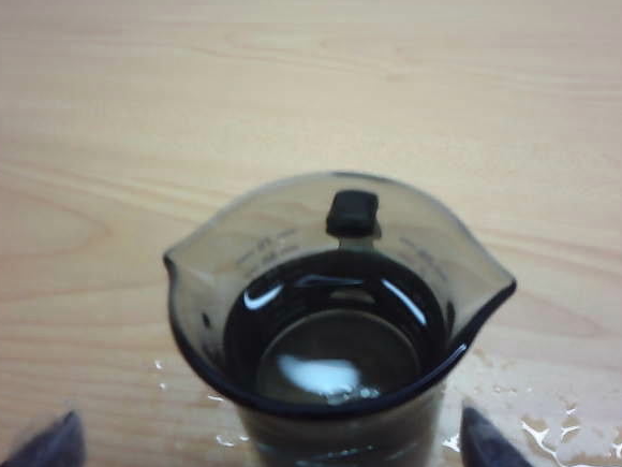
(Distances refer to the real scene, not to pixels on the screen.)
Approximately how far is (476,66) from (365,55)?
0.212ft

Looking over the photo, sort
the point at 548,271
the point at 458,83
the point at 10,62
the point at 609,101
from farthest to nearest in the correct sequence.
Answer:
1. the point at 10,62
2. the point at 458,83
3. the point at 609,101
4. the point at 548,271

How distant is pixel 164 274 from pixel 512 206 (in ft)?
0.440

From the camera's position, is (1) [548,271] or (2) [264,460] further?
(1) [548,271]

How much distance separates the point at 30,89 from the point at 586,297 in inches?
12.36

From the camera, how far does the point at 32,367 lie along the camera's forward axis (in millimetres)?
157

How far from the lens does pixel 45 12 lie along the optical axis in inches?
15.58

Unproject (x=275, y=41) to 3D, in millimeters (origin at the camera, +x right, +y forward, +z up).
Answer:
(-23, 317, 125)

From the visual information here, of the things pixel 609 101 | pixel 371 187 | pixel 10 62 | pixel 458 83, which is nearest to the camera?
pixel 371 187

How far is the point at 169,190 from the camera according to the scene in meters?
0.215

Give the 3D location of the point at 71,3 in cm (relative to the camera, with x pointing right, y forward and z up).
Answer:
(-19.7, 40.3, 18.9)

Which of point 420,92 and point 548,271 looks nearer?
point 548,271

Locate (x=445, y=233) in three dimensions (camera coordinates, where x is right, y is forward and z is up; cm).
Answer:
(5.0, 18.1, 0.0)

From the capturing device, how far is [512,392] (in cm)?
13.6

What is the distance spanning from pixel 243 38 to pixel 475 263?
233mm

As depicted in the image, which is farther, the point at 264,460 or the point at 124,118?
the point at 124,118

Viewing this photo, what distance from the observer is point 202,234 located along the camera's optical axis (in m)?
0.190

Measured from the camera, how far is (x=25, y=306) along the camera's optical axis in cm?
17.5

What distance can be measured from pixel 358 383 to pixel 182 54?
25.8 centimetres

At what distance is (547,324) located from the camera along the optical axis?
150mm

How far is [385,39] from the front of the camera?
0.304 metres

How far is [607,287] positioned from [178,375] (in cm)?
13.9

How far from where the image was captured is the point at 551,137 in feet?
0.711
